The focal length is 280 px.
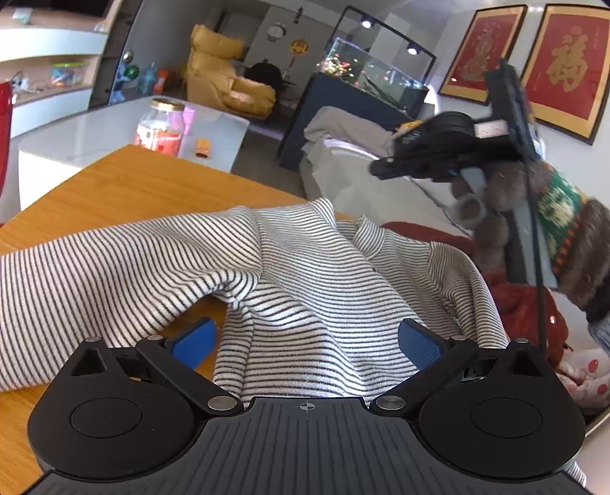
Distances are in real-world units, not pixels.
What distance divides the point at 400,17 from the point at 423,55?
4.536 feet

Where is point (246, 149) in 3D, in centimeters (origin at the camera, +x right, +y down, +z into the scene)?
(-52.9, -91.1, 240.7)

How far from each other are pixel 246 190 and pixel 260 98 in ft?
7.25

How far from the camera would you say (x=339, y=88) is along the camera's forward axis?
2040 mm

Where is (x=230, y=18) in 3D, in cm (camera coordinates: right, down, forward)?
(-160.1, -496.6, 441.1)

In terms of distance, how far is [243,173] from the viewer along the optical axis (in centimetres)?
191.4

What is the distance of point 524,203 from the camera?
0.19 m

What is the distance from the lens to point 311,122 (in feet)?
6.63

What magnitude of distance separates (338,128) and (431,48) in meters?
1.70

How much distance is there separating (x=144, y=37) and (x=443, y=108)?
11.031ft

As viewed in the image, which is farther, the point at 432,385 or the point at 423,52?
the point at 423,52

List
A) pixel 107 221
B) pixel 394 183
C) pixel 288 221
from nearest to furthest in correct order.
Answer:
pixel 107 221, pixel 288 221, pixel 394 183

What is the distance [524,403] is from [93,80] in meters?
3.01

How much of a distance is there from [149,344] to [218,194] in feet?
0.84

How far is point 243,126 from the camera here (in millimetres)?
1272

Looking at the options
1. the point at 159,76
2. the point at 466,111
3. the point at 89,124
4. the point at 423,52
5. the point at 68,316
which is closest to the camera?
the point at 68,316

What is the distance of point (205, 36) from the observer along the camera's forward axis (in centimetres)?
184.8

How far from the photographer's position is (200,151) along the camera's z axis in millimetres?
721

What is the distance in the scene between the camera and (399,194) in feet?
3.95

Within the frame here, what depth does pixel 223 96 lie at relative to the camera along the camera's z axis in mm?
1848

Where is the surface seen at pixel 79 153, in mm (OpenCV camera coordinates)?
(-527, -229, 479)

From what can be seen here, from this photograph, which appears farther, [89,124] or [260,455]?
[89,124]
